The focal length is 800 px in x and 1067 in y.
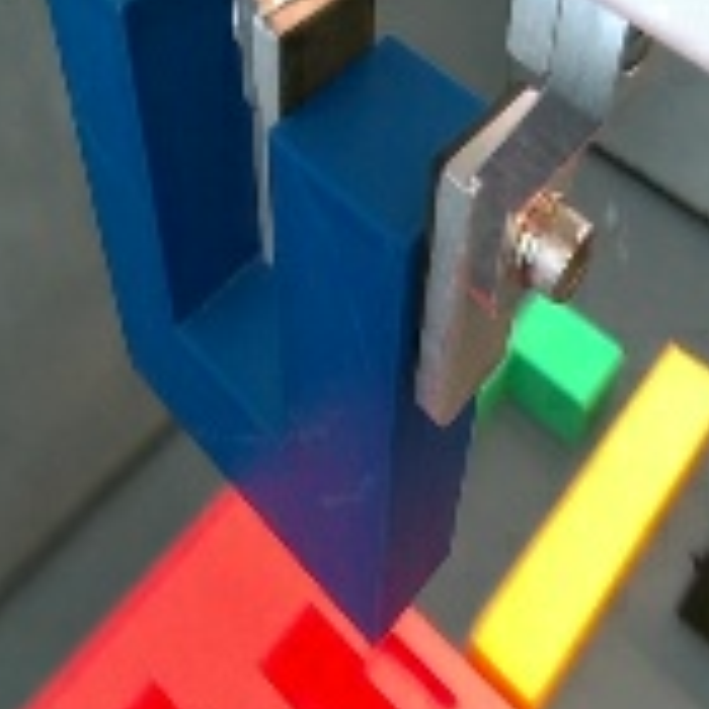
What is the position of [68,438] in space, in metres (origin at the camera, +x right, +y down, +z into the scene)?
(-0.160, 0.035, 0.438)

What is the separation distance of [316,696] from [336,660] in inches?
0.97

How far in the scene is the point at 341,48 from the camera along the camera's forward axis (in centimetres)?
14.9

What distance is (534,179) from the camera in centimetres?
11.9

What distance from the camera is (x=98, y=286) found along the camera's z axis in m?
0.453

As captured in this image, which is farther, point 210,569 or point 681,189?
point 681,189

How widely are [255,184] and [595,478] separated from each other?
0.886 feet

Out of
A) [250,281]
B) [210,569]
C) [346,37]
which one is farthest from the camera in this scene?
[210,569]

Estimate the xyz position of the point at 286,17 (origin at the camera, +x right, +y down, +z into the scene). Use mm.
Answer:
(-12, -43, 139)

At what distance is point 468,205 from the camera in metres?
0.118

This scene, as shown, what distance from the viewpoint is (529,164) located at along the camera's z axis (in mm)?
119

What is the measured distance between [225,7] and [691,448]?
1.120 ft

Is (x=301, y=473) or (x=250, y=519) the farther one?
(x=250, y=519)

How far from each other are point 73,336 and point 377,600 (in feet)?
0.993

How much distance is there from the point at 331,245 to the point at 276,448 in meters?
0.066

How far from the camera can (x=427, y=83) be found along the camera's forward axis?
150mm

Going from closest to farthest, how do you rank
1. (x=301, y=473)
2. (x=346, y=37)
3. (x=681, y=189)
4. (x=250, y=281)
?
1. (x=346, y=37)
2. (x=301, y=473)
3. (x=250, y=281)
4. (x=681, y=189)

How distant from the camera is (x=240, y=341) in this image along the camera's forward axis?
212mm

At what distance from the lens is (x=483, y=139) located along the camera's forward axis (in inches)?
4.80

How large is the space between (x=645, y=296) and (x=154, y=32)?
0.447m

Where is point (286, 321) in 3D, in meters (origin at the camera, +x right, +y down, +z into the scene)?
(-0.014, -0.005, 0.165)

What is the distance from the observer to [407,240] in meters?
0.130

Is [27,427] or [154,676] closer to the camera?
[154,676]
